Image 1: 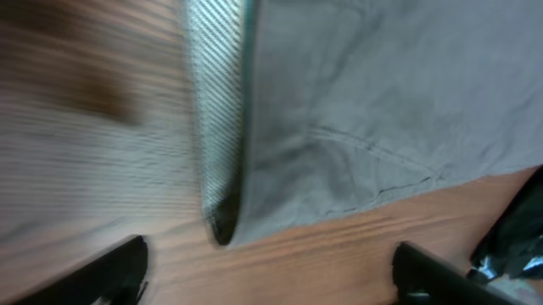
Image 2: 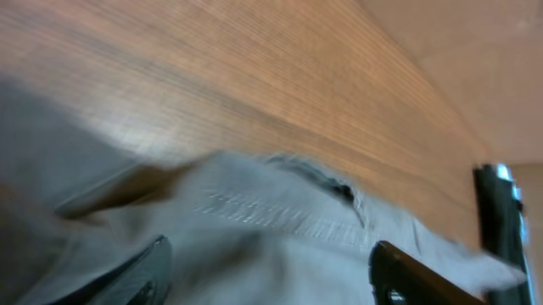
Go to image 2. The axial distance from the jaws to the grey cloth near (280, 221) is 2.5 inches.
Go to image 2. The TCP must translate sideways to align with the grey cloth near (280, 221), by 0.2 inches right.
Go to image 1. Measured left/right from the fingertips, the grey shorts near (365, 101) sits 2.1 inches right.
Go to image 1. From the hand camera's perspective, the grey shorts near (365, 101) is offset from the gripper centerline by 1.2 inches up.
